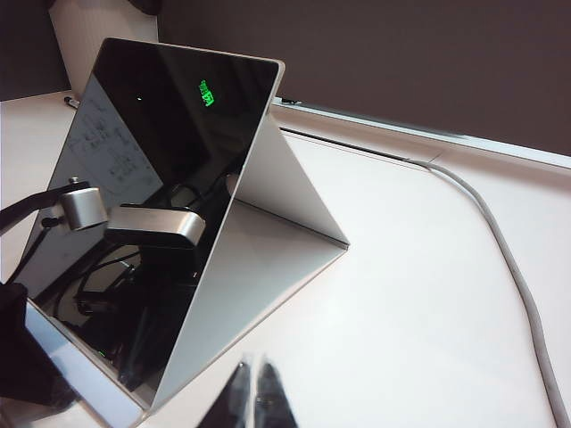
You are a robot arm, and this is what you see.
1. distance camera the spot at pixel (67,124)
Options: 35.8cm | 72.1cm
72.1cm
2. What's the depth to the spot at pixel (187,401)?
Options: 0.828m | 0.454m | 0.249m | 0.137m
0.249m
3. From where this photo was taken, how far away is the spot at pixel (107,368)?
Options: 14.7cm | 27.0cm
27.0cm
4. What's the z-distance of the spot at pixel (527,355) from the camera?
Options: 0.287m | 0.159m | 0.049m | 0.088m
0.287m
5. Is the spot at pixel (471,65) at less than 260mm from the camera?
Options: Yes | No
No
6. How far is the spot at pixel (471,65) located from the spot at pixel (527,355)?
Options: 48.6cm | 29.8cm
48.6cm
